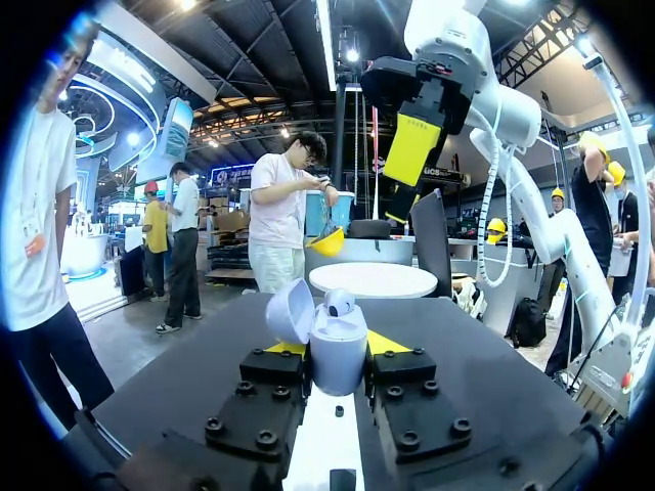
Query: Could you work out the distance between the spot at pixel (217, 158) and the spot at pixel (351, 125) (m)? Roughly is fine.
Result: about 4.0 metres
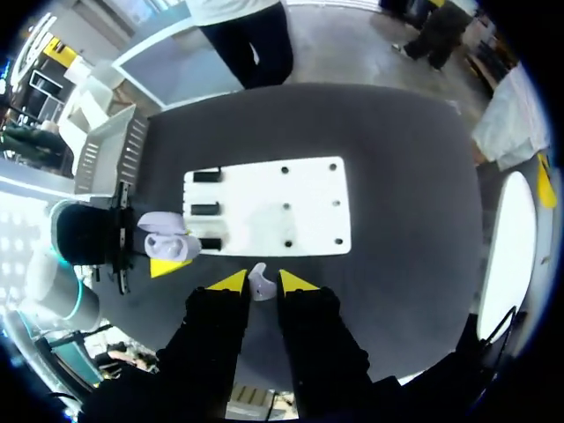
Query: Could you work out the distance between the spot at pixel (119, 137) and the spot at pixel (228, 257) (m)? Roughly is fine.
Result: about 0.5 metres
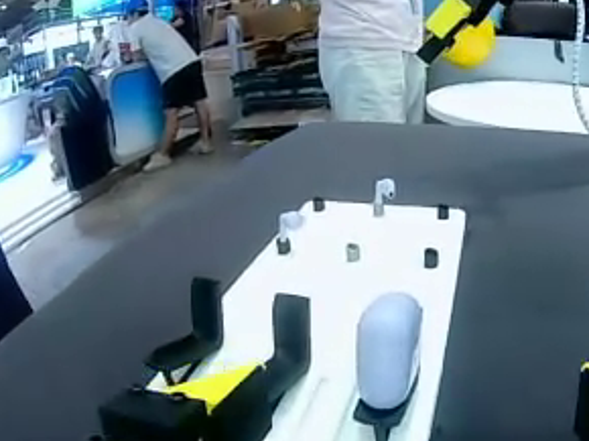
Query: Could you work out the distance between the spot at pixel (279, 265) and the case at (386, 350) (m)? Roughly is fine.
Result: about 0.2 metres
